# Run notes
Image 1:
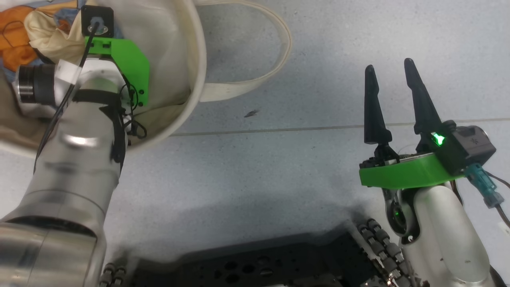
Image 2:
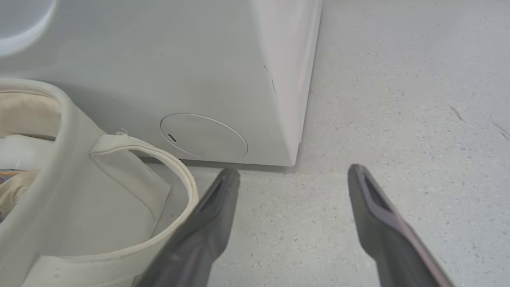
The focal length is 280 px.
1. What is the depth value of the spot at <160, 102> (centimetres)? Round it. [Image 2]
About 30 centimeters
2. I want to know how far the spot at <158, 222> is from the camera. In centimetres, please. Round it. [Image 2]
About 40 centimeters
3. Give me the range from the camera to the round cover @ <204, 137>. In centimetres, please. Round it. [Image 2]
About 35 centimeters
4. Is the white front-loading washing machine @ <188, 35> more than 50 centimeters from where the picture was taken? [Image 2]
No
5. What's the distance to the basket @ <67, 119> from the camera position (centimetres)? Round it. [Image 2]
About 25 centimeters
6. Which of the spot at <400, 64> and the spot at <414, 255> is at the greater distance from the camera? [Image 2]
The spot at <400, 64>
